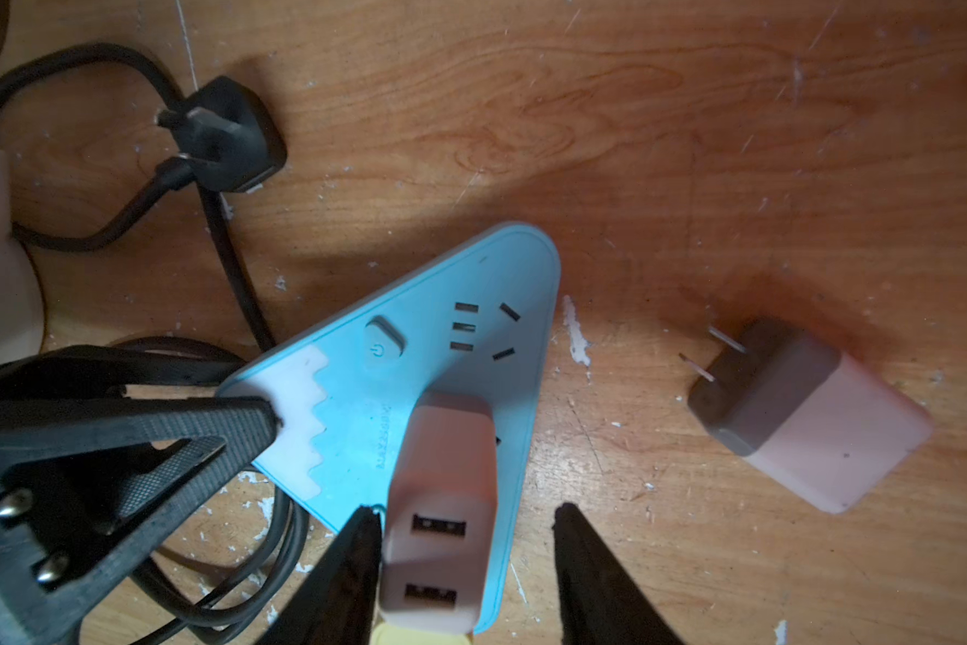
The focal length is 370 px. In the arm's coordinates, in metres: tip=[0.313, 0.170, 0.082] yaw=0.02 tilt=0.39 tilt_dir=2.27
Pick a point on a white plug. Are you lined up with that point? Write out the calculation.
White plug: at (439, 477)
Going straight down, the gripper lands at: (467, 525)
Offset right in the image ≈ -0.005 m
Offset up in the image ≈ 0.016 m
Image right, in the arm's axes = (cos(yaw), sin(yaw)) = (cos(0.02), sin(0.02)) = (1.000, 0.020)
Image up, in the arm's axes = (-sin(yaw), cos(yaw)) = (-0.020, 1.000)
Move = offset right × image right + offset up × image up = -0.005 × (1.000, 0.020) + 0.016 × (-0.020, 1.000) = (-0.005, 0.016) m
Goal = tip + move = (0.313, 0.170) + (-0.005, 0.016) = (0.308, 0.186) m
Length of the move = √((-0.005)² + 0.016²) = 0.017 m
Lined up (within 0.02 m)? 0.017 < 0.02, so yes
